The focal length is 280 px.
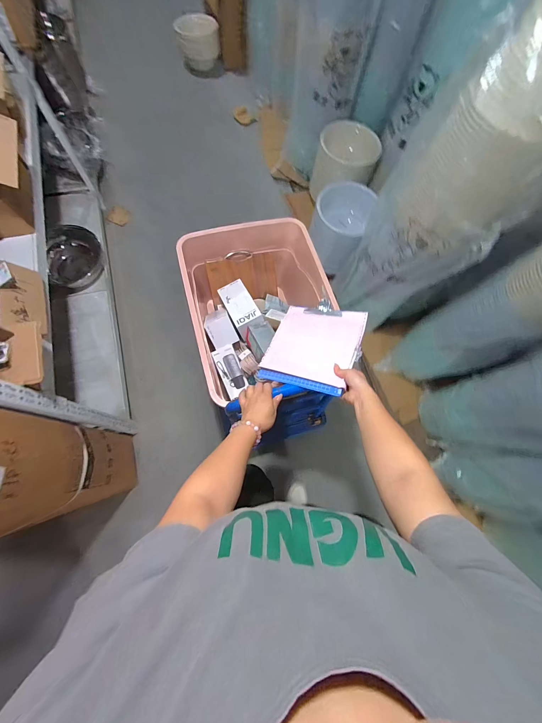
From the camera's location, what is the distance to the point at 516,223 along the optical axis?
840 millimetres

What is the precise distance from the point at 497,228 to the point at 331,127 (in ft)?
3.990

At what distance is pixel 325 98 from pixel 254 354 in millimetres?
1483

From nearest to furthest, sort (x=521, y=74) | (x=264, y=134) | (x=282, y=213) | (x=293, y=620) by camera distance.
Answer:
(x=293, y=620) → (x=521, y=74) → (x=282, y=213) → (x=264, y=134)

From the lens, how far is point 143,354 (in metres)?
1.480

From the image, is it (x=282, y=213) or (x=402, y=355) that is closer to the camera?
(x=402, y=355)

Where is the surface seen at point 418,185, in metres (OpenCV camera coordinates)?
(0.437, -0.523, 0.818)

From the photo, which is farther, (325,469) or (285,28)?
(285,28)

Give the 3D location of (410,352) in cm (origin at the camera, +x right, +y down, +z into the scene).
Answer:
(73.9, -5.0, 145.4)

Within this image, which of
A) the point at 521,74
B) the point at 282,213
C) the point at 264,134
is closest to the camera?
the point at 521,74

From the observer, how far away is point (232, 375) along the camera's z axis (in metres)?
1.078

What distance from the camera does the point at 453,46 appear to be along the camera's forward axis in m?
1.189

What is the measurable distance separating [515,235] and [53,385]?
1491 millimetres

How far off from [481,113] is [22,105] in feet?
4.917

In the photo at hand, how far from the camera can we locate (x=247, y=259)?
47.80 inches

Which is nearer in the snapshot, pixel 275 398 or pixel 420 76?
pixel 275 398

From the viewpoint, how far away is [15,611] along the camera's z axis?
3.961 feet

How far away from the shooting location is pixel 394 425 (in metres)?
0.475

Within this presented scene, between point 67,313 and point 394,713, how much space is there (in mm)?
1761

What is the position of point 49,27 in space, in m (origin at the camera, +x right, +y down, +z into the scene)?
(-1.361, -2.054, 1.692)

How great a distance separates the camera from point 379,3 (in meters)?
1.246

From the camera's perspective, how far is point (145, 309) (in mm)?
1553

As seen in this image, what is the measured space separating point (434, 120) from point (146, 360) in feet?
6.121
